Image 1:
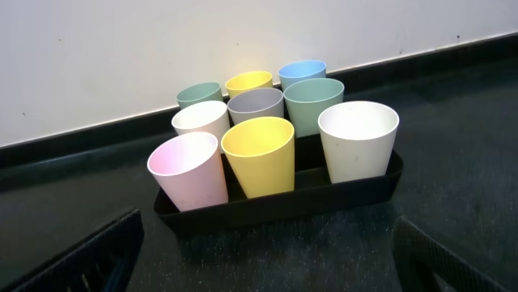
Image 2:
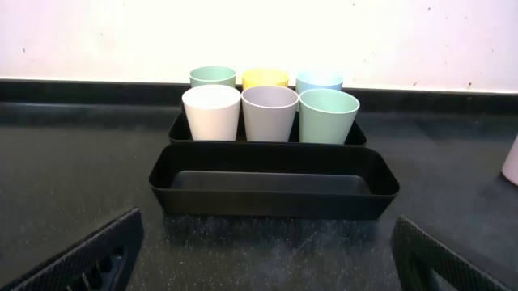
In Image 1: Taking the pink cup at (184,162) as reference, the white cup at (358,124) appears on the right side in the photo.
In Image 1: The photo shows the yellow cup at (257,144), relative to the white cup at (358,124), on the left.
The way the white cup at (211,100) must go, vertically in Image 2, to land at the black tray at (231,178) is down.
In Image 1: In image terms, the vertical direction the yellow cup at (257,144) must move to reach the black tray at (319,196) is down.
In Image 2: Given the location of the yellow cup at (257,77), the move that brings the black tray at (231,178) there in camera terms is 36 millimetres to the right, 161 millimetres up and 120 millimetres forward.
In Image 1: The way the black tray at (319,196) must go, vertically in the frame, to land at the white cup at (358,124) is up.
